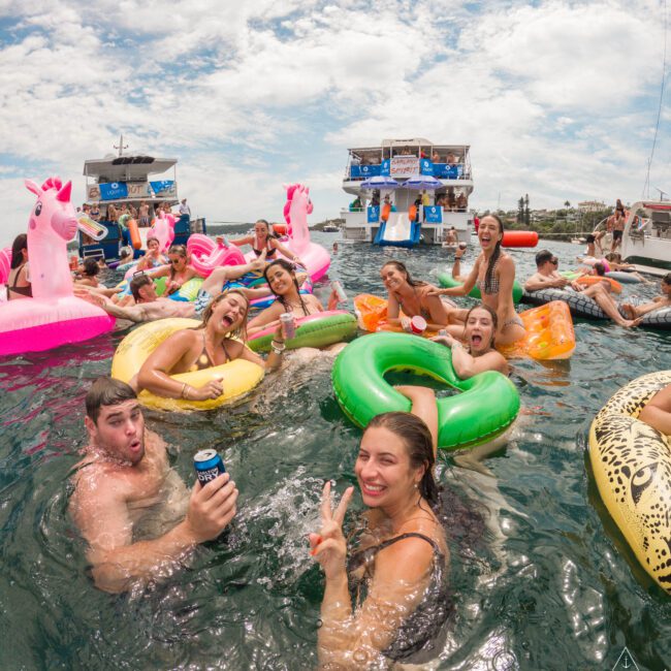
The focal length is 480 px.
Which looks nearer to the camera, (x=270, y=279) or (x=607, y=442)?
(x=607, y=442)

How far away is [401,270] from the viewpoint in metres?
5.91

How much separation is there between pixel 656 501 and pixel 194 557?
2.37 metres

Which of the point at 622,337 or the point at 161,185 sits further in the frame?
the point at 161,185

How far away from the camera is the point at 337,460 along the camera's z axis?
135 inches

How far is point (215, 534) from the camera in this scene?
212cm

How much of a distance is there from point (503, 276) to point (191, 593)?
4705mm

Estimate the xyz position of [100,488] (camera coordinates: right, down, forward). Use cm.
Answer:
(-119, 78, 243)

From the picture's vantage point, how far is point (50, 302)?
628 cm

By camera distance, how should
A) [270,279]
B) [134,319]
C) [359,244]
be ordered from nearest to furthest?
[270,279], [134,319], [359,244]

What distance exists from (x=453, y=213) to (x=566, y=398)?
67.6 ft

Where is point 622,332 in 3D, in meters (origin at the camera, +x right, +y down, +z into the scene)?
(4.45, -0.04, 7.41)

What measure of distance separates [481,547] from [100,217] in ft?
77.7

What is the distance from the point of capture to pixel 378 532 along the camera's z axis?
7.43 feet

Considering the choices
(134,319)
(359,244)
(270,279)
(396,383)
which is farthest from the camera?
(359,244)

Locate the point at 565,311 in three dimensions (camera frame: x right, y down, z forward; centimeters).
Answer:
(288, -30, 599)

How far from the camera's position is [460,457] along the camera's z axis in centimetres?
345

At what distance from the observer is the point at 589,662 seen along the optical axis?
1.95 m

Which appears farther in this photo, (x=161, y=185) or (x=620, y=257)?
(x=161, y=185)

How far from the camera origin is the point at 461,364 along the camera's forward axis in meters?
4.30

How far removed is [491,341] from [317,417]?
2142 millimetres

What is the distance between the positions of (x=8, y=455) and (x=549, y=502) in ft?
12.5

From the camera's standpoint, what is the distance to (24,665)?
1908 millimetres
